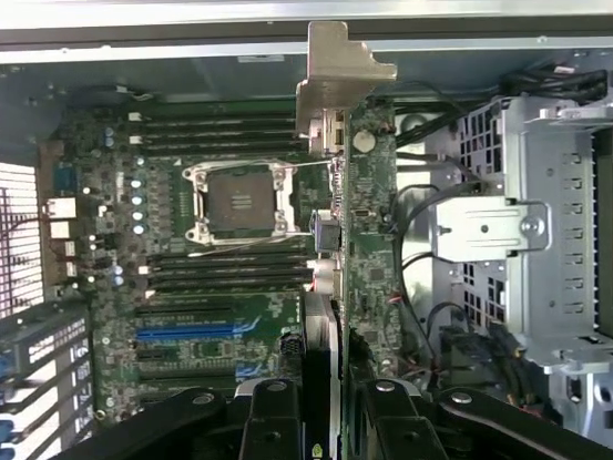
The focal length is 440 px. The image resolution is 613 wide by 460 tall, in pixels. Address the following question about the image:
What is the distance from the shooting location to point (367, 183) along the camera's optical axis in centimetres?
40.0

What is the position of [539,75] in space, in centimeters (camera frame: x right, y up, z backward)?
(17.0, 11.3, -31.5)

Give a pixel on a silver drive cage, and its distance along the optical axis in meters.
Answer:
(555,228), 0.328 meters

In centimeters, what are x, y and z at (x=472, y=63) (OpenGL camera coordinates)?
(11.2, 11.2, -29.1)

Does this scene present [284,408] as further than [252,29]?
No

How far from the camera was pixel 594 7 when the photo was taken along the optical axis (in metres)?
0.25

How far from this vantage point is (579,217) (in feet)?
1.07

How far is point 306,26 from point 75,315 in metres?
0.30

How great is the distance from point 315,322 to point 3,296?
275mm

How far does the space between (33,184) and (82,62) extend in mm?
150

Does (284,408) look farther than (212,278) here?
No

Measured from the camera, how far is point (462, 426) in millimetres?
94

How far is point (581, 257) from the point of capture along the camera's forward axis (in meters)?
0.33

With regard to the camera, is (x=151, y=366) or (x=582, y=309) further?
(x=151, y=366)

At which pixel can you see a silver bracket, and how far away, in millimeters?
(334, 73), 118 millimeters

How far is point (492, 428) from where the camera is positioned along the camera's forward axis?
0.293ft

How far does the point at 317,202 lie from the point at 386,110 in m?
0.10

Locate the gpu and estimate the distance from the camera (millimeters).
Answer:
[371,228], 399 millimeters

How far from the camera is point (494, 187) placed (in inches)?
13.48

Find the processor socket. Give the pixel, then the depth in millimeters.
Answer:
(234, 200), 395 millimeters

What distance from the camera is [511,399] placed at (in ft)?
1.07

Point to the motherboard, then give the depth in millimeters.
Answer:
(207, 272), 397 millimeters
